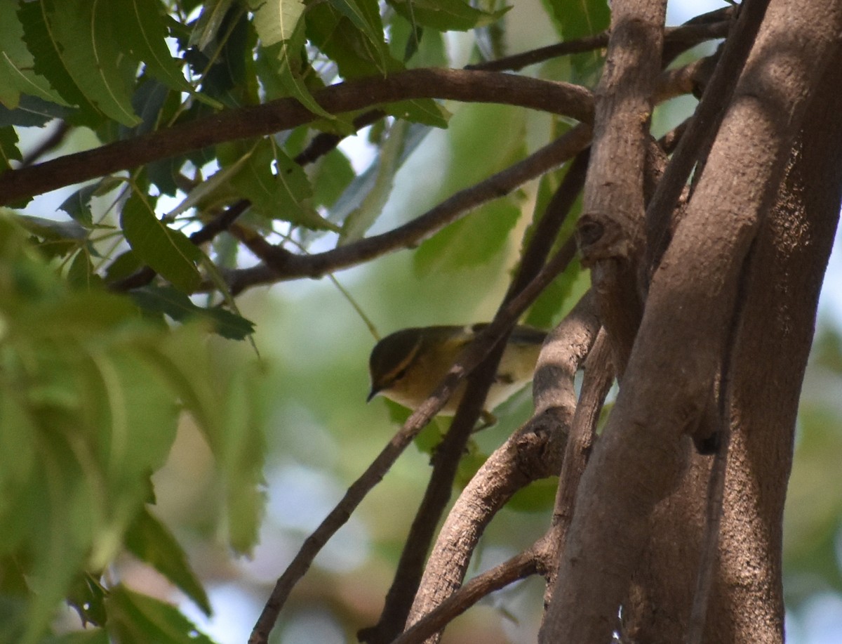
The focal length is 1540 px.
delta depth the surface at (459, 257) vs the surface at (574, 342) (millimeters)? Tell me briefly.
Around 254mm deeper.
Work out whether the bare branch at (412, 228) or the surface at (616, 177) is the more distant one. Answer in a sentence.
The bare branch at (412, 228) is further.
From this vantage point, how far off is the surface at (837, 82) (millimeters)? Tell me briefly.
Roughly 710mm from the viewpoint.
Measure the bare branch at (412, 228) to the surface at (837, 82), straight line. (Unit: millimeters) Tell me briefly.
Around 280mm, point to point.
